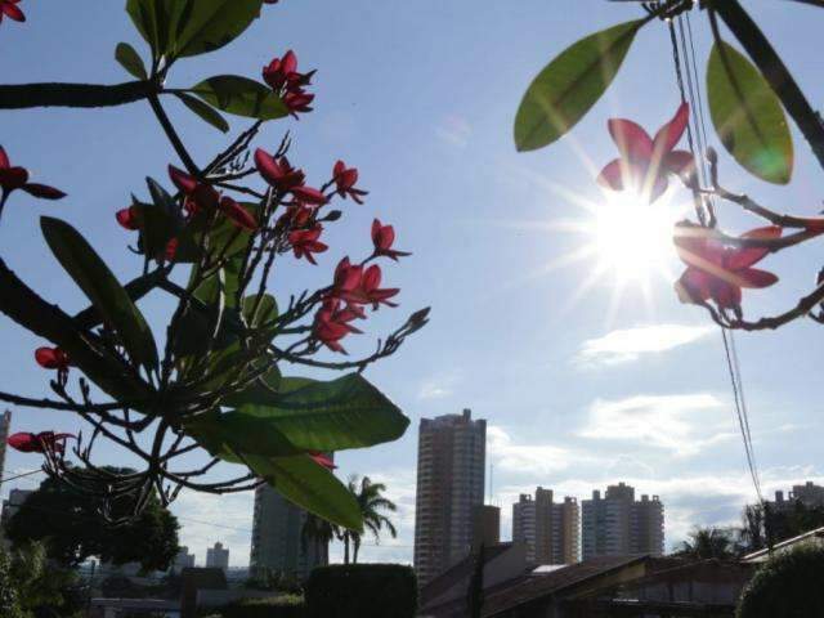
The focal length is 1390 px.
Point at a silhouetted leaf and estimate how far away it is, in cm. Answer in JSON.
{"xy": [748, 116], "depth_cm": 108.2}
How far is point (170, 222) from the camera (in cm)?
150.1
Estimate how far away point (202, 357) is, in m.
1.530
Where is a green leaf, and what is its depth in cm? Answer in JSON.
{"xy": [307, 417], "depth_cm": 152.1}
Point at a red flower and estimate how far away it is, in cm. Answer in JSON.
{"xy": [720, 265], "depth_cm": 106.5}
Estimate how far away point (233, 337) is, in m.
1.598
